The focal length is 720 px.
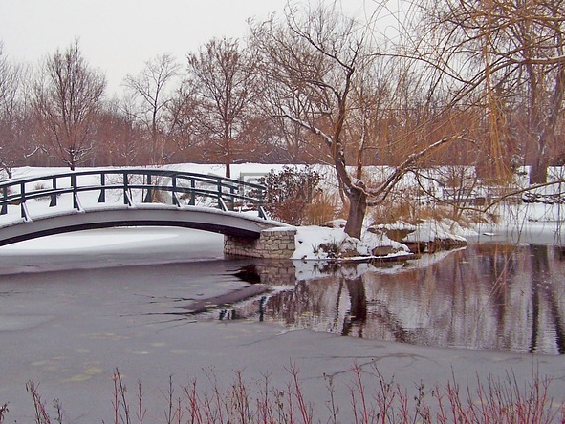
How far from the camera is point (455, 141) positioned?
16.9 feet

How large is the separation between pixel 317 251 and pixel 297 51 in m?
6.01

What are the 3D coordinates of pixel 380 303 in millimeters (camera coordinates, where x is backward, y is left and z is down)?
(-14617, -1929, 1811)

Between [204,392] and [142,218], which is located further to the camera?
[142,218]

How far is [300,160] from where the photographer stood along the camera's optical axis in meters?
26.6

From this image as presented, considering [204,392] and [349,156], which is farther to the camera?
[349,156]

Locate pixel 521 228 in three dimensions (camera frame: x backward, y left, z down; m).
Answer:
(-5.44, -1.75, 0.12)

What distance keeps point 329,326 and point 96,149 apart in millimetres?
32286

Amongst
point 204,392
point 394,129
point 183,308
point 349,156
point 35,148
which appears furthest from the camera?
point 35,148

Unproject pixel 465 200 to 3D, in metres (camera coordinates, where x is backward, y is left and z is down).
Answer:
(-5.58, -1.38, -0.09)

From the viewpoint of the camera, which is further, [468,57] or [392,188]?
[392,188]

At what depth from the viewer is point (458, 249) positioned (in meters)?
20.3

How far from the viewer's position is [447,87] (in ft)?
14.9

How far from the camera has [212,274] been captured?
740 inches

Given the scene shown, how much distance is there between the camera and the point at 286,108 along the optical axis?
2334 cm

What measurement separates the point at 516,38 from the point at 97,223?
16.2 m

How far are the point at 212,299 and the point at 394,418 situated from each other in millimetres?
8423

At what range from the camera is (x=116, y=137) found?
42.0m

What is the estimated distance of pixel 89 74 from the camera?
1494 inches

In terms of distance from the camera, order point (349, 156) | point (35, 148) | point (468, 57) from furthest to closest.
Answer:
point (35, 148), point (349, 156), point (468, 57)

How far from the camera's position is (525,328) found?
12.1 meters

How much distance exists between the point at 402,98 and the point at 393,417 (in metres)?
3.00

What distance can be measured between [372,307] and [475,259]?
8.18 meters
